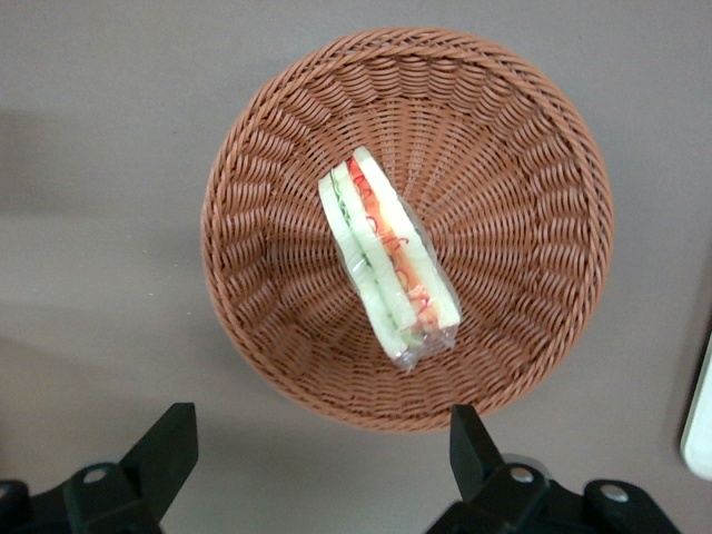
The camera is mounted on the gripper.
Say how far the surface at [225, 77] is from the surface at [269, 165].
8.0 centimeters
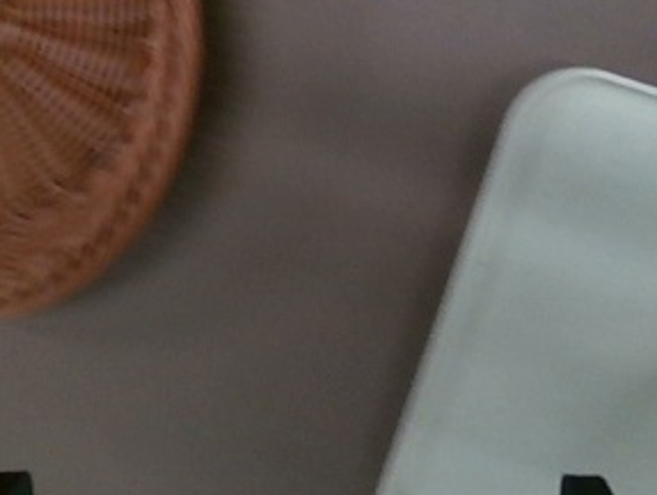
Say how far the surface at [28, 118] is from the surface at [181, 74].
11.5 centimeters
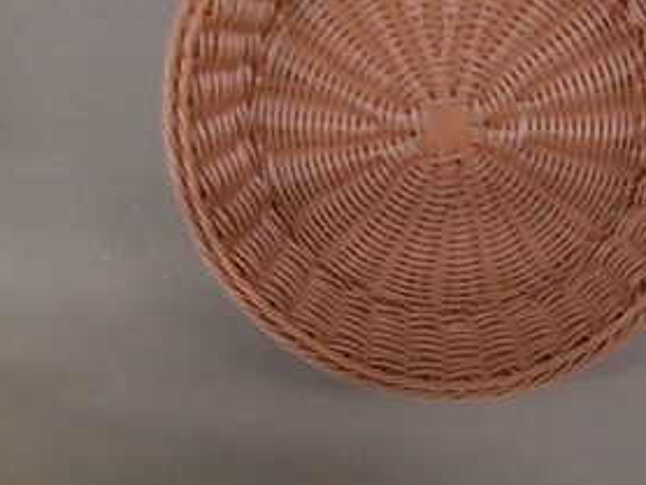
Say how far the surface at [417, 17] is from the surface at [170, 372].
26.6 centimeters
